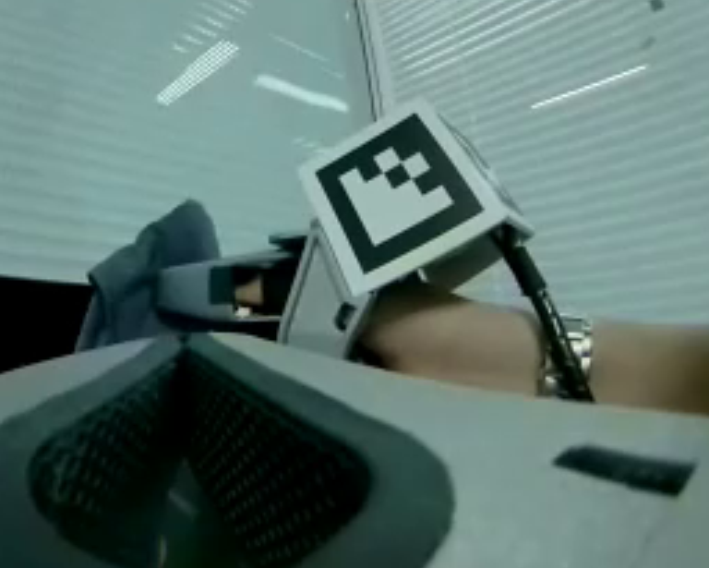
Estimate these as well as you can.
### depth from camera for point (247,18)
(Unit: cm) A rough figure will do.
57 cm

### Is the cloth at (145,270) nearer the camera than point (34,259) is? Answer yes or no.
yes

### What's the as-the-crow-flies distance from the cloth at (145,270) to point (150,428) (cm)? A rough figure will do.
18 cm

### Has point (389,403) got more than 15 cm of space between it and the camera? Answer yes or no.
no

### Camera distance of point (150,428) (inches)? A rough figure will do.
4 in

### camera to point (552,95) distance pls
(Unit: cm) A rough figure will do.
65 cm

